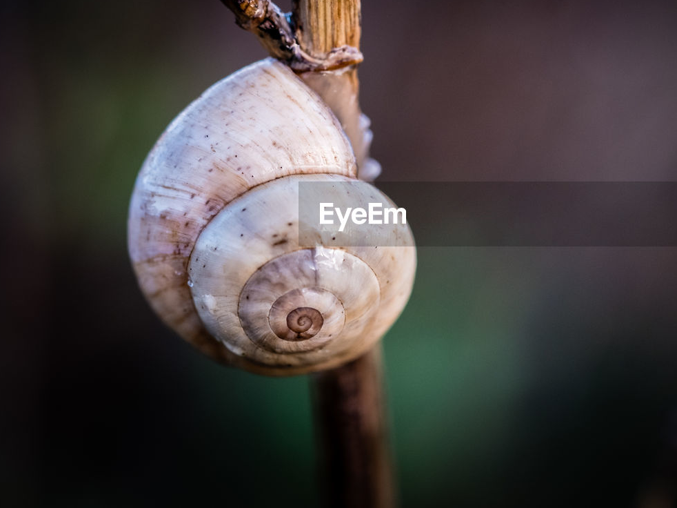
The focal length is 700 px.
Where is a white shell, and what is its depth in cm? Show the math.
Location: (255, 228)
Edge pixels: (197, 99), (327, 366)
Size in pixels = √((327 − 197)² + (366 − 99)²) = 297 px
Physical size ≈ 1.5 cm
Distance from the camera = focal length × physical size / size in pixels = 700 × 1.5 / 297 = 3.5 cm
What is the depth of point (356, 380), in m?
0.040
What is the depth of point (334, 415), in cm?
4.0
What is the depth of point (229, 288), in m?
0.033
